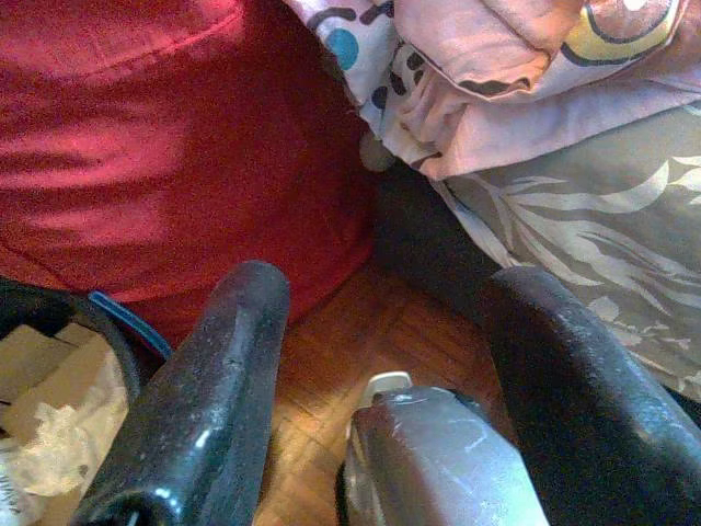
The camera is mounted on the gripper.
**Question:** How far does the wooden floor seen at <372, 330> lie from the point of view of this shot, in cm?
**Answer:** Approximately 64.8 centimetres

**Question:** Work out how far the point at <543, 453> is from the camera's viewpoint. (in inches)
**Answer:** Approximately 3.0 inches

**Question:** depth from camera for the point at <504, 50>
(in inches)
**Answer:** Approximately 10.0 inches

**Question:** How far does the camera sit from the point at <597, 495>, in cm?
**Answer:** Approximately 6.2 centimetres

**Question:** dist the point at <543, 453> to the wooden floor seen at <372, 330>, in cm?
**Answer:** Approximately 57.7 centimetres

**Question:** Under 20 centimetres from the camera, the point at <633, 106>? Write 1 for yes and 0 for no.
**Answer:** 0

